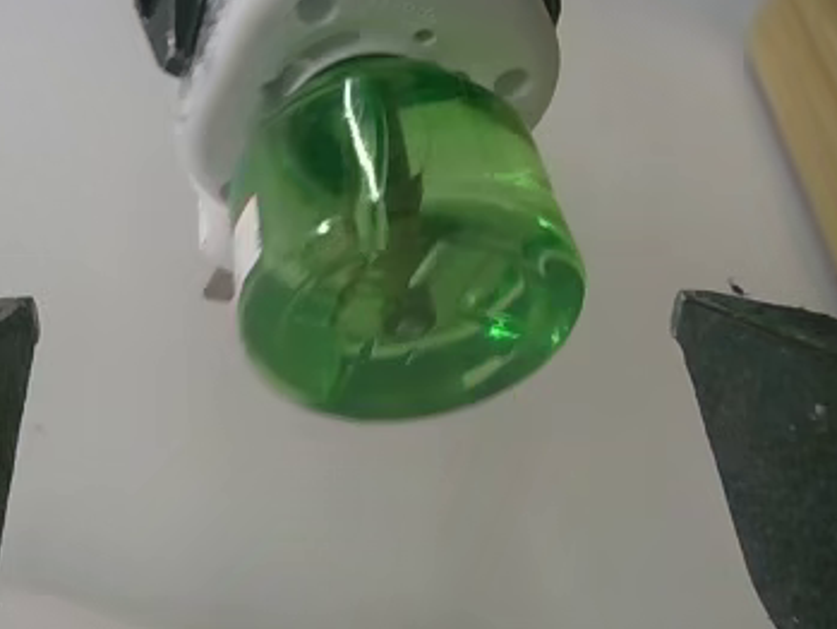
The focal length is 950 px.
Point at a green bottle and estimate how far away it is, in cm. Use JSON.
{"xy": [408, 260], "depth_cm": 12.6}
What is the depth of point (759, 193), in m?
0.474
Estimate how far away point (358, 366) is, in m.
0.137
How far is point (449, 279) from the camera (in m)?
0.130
